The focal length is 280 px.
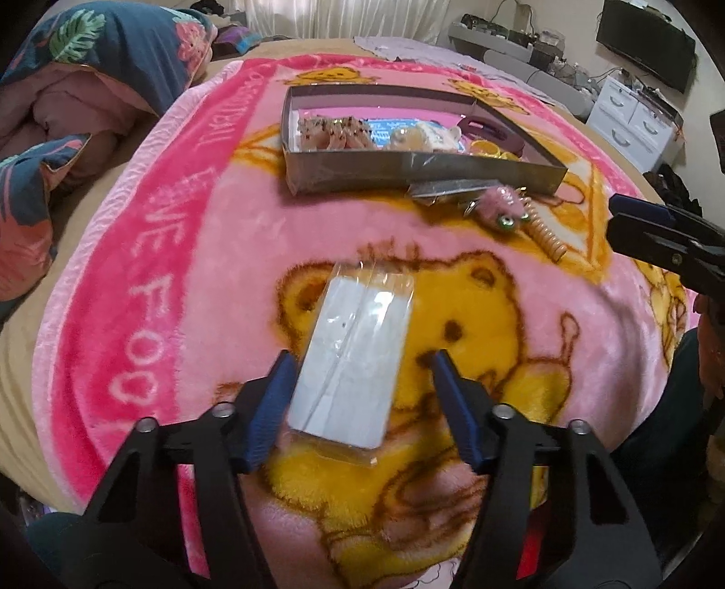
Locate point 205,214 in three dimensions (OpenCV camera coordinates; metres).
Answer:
(-0.126, -0.060, 0.194)

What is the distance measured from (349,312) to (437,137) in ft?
0.688

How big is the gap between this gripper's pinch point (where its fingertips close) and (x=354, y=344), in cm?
2.0

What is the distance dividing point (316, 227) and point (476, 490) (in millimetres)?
191

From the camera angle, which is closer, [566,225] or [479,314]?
[479,314]

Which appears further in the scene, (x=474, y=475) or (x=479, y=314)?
(x=479, y=314)

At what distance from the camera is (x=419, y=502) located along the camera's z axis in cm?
10.2

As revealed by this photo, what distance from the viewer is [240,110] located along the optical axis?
1.100ft

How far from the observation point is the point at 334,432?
100 millimetres

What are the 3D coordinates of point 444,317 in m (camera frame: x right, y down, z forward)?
(0.047, 0.016, 0.152)

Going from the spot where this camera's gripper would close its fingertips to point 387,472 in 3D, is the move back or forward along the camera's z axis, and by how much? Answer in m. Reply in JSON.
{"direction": "back", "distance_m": 0.023}

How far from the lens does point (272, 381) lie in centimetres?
9.0

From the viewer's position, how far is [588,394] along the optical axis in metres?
0.127

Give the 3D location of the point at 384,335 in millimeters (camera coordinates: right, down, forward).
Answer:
(10, 20, 118)

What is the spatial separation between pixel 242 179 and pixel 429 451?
251 millimetres

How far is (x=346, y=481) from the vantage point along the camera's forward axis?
0.104 meters

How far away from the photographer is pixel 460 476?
10.9 centimetres

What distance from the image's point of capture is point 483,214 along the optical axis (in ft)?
0.641

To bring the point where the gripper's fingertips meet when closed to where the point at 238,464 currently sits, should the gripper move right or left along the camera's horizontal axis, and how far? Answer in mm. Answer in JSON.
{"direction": "left", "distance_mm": 33}

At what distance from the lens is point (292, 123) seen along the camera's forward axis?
293mm

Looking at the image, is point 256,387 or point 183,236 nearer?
point 256,387

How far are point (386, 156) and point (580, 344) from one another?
0.645 ft

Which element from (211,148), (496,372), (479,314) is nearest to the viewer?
(496,372)

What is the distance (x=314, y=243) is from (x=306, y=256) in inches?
0.49

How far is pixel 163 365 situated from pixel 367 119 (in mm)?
349

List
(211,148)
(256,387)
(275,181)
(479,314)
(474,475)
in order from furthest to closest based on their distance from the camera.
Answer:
1. (211,148)
2. (275,181)
3. (479,314)
4. (474,475)
5. (256,387)

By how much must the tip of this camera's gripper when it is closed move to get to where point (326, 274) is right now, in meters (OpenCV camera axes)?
(-0.020, -0.043, 0.032)
